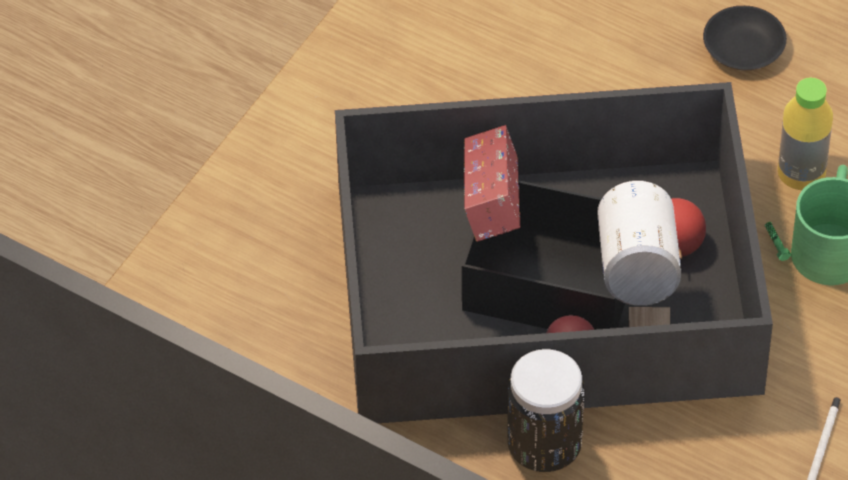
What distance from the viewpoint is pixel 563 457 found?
3.42 m

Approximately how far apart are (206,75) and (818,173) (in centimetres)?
152.1

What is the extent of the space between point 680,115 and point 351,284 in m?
0.41

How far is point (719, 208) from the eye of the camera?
11.885 ft

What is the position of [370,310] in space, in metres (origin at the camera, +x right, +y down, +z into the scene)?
(-0.054, 0.071, 3.551)

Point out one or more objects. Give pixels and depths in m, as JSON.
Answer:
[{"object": "can", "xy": [639, 243], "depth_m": 3.387}, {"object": "bottle", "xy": [805, 135], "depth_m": 3.567}]

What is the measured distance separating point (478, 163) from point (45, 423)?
19.70 inches

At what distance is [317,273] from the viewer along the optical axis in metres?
3.58

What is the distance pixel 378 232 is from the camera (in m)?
3.61

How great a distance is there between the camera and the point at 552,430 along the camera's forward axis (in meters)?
3.37

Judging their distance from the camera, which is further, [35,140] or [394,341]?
[35,140]

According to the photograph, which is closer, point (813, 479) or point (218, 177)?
point (813, 479)

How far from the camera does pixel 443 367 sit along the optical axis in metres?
3.40

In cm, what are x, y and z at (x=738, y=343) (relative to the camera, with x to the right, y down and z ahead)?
(30.2, 10.0, 341.3)

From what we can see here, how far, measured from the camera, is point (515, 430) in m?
3.40

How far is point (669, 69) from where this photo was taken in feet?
12.26

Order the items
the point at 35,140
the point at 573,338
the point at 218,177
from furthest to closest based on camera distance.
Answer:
the point at 35,140
the point at 218,177
the point at 573,338

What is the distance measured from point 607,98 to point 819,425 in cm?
39.3
